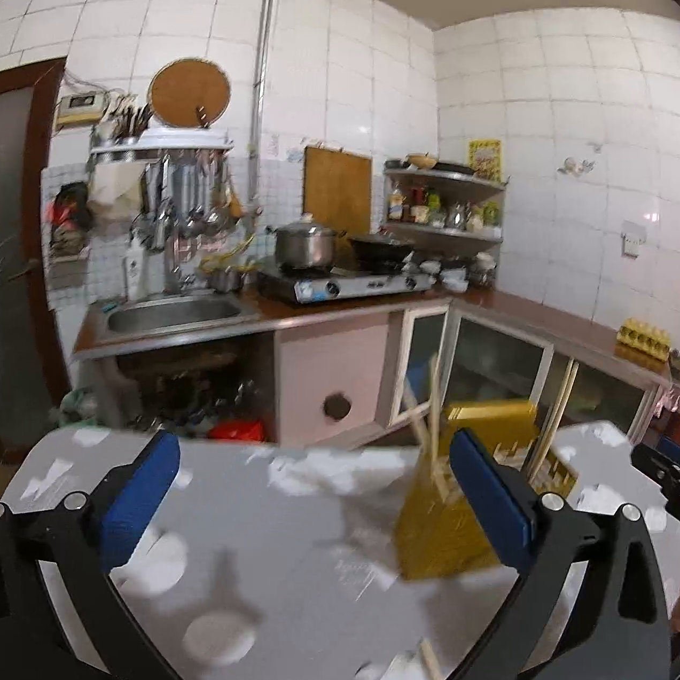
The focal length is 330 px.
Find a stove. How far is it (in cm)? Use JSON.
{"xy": [287, 285], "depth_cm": 115.6}
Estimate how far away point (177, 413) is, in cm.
127.2
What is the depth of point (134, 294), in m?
1.202
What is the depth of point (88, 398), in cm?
107.8
